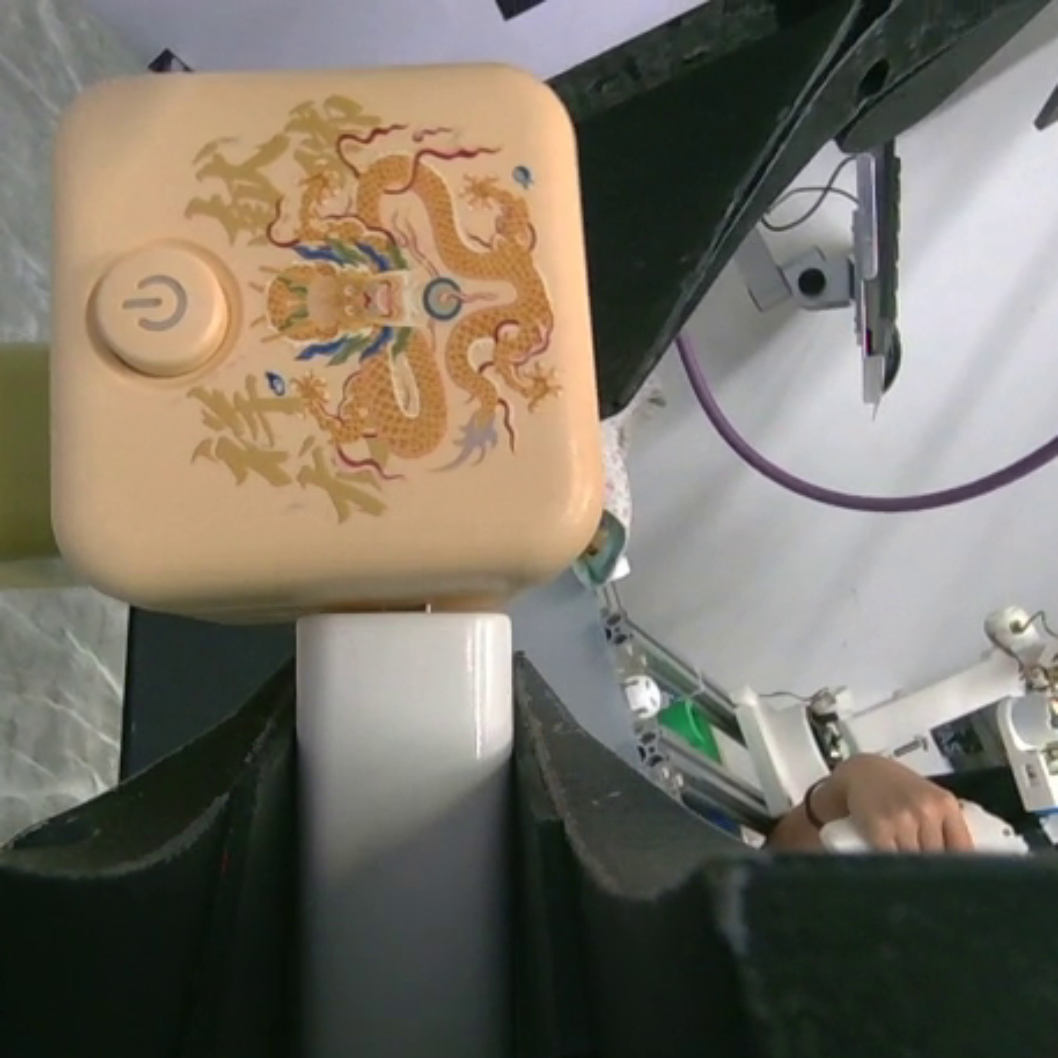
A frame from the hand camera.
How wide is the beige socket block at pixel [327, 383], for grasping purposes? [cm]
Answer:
roughly 5.4 cm
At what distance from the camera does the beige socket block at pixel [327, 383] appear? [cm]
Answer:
roughly 8.9 cm
